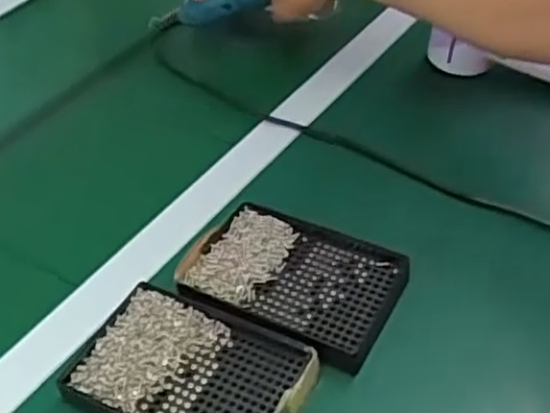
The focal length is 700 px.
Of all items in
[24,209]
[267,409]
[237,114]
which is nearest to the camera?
[267,409]

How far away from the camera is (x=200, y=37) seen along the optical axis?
2.410 feet

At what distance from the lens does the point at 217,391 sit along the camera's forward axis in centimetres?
42.7

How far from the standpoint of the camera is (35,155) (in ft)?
2.382

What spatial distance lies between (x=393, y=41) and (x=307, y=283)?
344 mm

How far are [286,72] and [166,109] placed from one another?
0.543 ft

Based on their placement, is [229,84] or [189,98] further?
[229,84]

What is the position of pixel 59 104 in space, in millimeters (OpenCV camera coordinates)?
(-212, -101, 703)

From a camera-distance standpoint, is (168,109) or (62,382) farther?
(168,109)

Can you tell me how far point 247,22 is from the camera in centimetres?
71.0

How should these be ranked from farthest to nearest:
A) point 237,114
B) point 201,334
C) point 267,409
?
point 237,114 > point 201,334 > point 267,409

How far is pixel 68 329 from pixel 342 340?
0.201 meters

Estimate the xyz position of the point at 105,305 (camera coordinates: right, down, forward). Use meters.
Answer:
(-0.126, 0.074, 0.525)

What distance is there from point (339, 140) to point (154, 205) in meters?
0.260

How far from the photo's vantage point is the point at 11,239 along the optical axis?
747 millimetres

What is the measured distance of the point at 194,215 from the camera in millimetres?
582

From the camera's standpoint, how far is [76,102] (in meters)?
0.697

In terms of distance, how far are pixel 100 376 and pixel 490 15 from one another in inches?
13.40

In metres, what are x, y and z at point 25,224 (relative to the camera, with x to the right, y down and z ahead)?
(-0.262, 0.019, 0.750)

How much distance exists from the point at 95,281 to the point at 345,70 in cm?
33.3

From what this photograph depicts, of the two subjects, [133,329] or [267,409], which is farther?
[133,329]

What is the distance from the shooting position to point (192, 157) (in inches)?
28.49

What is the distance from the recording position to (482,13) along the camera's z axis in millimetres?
458
